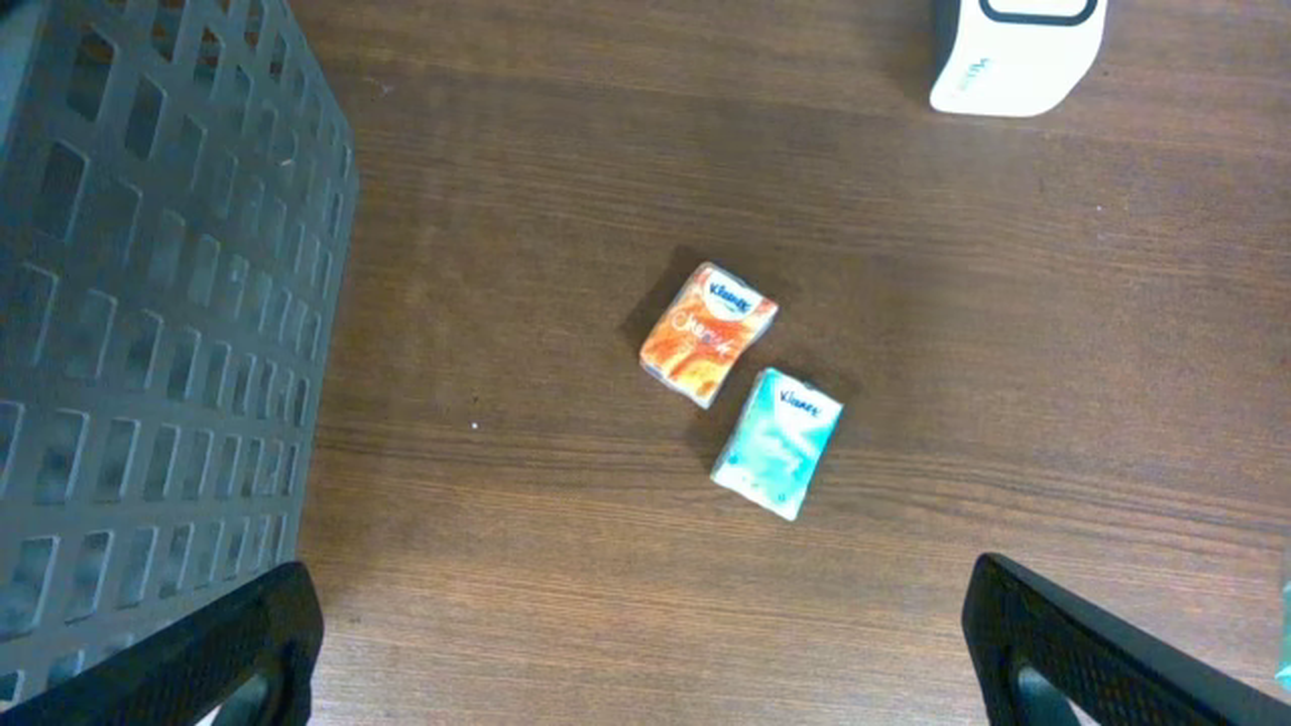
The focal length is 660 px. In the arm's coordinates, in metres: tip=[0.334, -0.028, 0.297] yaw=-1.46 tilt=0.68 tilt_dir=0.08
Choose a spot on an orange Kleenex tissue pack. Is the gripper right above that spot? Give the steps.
Orange Kleenex tissue pack: pixel (715, 321)
Going straight down, the gripper lands at: (631, 534)
Gap right in the image ≈ 0.048 m
Gap up in the image ≈ 0.126 m
Image right, in the arm's axes = (cos(yaw), sin(yaw)) = (cos(-1.46), sin(-1.46)) = (0.111, -0.994)
Image up, in the arm's axes = (-sin(yaw), cos(yaw)) = (0.994, 0.111)
Move = gap right × image right + gap up × image up = 0.048 × (0.111, -0.994) + 0.126 × (0.994, 0.111) = (0.131, -0.034) m
New position = tip + move = (0.334, -0.028) + (0.131, -0.034) = (0.465, -0.062) m
Length of the move = √(0.131² + (-0.034)²) = 0.135 m
Lined up (within 0.02 m)? 0.135 ≥ 0.02, so no
